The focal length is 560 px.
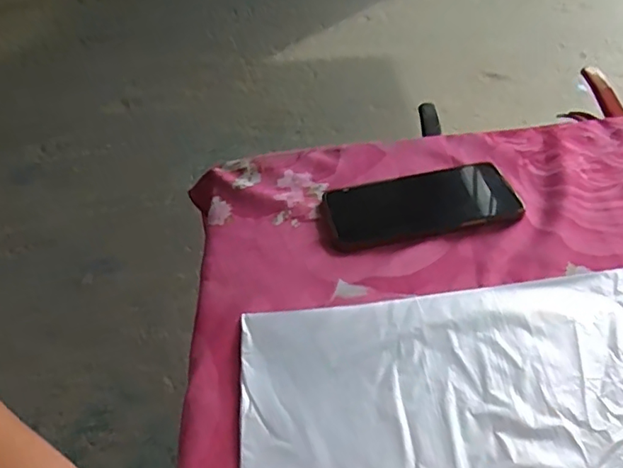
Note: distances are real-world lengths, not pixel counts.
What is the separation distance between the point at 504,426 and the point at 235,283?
223 millimetres

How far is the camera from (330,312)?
0.415 metres

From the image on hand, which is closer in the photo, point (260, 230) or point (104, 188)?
point (260, 230)

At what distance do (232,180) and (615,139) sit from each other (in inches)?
14.32

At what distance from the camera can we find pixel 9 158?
4.183ft

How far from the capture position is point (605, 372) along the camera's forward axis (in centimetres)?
35.8

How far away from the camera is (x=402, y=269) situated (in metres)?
0.438

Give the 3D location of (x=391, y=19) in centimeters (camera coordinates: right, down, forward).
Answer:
(23.7, -63.8, 166.8)

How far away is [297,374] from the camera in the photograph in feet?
1.250

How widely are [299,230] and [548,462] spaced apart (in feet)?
0.841

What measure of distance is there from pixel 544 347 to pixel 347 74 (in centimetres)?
121.0

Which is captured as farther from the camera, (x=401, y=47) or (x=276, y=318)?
(x=401, y=47)

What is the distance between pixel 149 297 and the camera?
124.3 centimetres

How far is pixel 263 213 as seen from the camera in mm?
500

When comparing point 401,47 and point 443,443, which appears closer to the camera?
point 443,443

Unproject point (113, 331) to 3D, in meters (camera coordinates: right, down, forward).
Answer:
(-0.437, 0.215, 1.237)

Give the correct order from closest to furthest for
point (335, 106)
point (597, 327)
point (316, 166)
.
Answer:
point (597, 327), point (316, 166), point (335, 106)

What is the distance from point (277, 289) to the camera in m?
0.436

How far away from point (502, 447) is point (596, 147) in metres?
0.317

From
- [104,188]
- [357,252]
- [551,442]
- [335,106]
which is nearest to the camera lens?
[551,442]

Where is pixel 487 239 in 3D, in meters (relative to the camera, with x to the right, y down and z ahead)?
(0.141, 0.004, 0.447)

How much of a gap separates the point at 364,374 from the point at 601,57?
5.398ft

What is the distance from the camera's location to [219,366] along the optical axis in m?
0.400
